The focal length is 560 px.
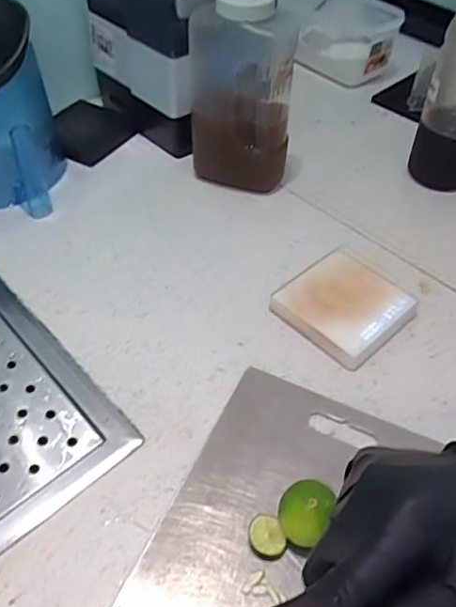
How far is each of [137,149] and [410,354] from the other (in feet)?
1.60

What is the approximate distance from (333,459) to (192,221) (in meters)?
0.34

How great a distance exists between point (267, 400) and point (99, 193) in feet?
1.23

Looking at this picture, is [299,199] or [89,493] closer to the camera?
[89,493]

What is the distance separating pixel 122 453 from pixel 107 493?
0.04 metres

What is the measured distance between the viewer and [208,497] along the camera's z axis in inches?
19.59

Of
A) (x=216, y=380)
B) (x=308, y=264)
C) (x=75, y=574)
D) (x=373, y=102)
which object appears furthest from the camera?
(x=373, y=102)

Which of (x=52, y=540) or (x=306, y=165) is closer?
(x=52, y=540)

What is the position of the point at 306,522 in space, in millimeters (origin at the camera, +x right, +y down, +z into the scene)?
(62, 173, 446)

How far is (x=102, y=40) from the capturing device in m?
0.81

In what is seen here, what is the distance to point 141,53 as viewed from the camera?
29.83 inches

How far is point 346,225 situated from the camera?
28.25 inches

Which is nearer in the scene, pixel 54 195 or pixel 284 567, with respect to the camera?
pixel 284 567

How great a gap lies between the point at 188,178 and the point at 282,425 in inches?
15.48

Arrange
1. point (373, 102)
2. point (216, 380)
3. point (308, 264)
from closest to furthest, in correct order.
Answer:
point (216, 380)
point (308, 264)
point (373, 102)

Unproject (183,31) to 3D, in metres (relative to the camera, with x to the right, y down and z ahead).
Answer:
(-0.053, -0.327, 0.660)

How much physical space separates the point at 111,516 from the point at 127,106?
23.84 inches

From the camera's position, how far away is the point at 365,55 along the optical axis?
91.8 centimetres

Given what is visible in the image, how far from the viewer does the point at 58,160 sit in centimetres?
78.2

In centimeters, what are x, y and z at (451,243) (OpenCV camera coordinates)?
(28.3, -7.6, 70.4)

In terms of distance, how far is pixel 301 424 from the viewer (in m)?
0.55

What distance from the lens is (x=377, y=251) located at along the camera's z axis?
0.69m

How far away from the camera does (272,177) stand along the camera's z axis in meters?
0.75
